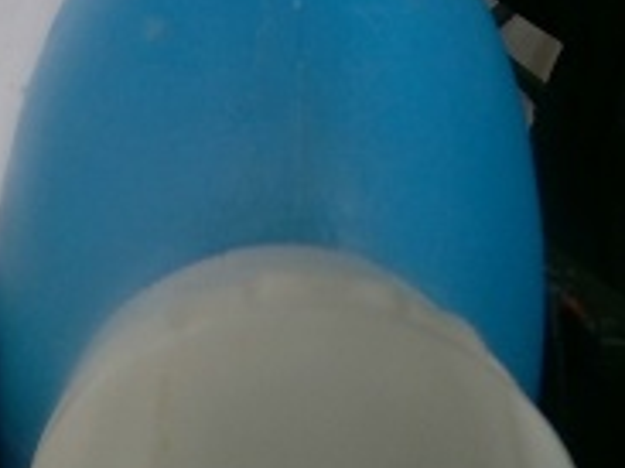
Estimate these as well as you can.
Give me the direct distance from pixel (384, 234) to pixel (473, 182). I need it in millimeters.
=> around 13 mm
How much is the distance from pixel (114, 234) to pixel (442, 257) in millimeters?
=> around 32 mm
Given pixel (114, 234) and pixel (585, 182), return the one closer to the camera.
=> pixel (114, 234)
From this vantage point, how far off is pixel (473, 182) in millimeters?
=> around 81 mm
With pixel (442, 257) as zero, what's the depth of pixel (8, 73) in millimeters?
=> around 234 mm
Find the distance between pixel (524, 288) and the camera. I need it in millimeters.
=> around 85 mm
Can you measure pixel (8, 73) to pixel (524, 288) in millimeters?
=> around 286 mm
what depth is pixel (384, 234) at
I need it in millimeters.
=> around 74 mm
